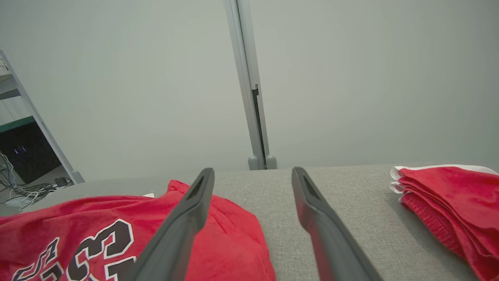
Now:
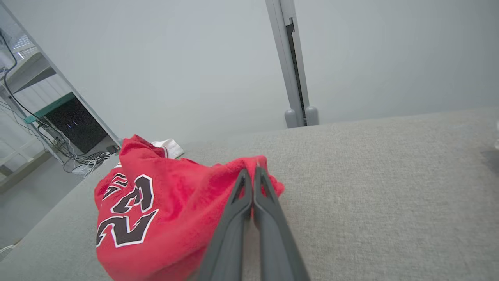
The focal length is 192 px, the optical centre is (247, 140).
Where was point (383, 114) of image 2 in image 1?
[330, 167]
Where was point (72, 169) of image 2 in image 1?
[6, 201]
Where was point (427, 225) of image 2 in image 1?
hidden
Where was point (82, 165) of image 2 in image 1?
[21, 196]
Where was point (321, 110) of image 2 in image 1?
[279, 158]
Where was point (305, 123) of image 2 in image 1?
[265, 168]
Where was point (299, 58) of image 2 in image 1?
[263, 114]
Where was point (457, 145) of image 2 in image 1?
[369, 188]
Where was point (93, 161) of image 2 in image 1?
[35, 193]
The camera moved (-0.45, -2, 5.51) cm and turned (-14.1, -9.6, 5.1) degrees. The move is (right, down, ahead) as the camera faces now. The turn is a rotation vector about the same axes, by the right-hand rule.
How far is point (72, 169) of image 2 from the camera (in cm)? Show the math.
Same point in image 1: (6, 201)
Lens distortion: too large to triangulate
Depth by eye ≈ 146.5 cm
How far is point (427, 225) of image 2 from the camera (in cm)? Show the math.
Same point in image 1: hidden, so can't triangulate
Depth by eye ≈ 15.5 cm
